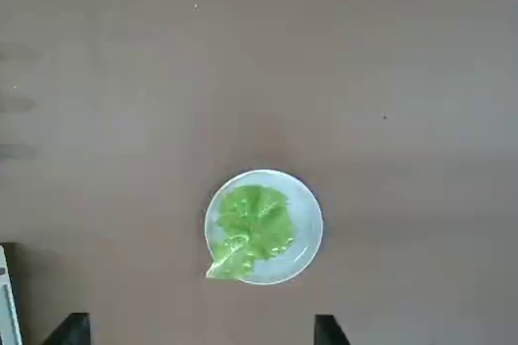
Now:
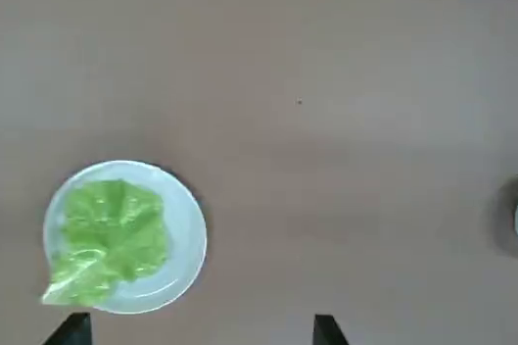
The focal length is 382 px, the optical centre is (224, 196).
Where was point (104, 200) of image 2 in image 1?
[246, 200]
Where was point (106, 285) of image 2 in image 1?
[249, 263]
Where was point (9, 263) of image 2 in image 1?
[178, 250]
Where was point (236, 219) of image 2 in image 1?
[342, 209]
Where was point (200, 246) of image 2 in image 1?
[317, 232]
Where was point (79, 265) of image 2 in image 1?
[231, 248]
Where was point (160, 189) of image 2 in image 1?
[286, 190]
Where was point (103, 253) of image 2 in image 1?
[246, 239]
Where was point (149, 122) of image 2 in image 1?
[276, 142]
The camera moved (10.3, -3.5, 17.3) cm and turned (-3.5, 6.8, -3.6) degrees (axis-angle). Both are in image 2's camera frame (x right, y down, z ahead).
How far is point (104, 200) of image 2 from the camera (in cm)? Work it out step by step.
Match in image 1: (246, 200)
Lens distortion: small
Without the rotation = (246, 200) rotated by (3.5, -6.8, 3.6) degrees = (201, 177)
Shift in x = 201 - 104 = 97 px
Pixels from centre = 201 - 224 = -23 px
Depth = (focal length * move right - pixels from centre * move ahead) / shift = (382 * 10.3 - (-23) * 17.3) / 97 = (3934.6 - (-397.9)) / 97 = 4332.5 / 97 = 44.7 cm
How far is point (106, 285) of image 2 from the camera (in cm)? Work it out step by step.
Match in image 1: (249, 263)
Lens distortion: small
Without the rotation = (249, 263) rotated by (3.5, -6.8, 3.6) degrees = (200, 239)
Shift in x = 200 - 106 = 94 px
Pixels from centre = 200 - 224 = -24 px
Depth = (focal length * move right - pixels from centre * move ahead) / shift = (382 * 10.3 - (-24) * 17.3) / 94 = (3934.6 - (-415.2)) / 94 = 4349.8 / 94 = 46.3 cm
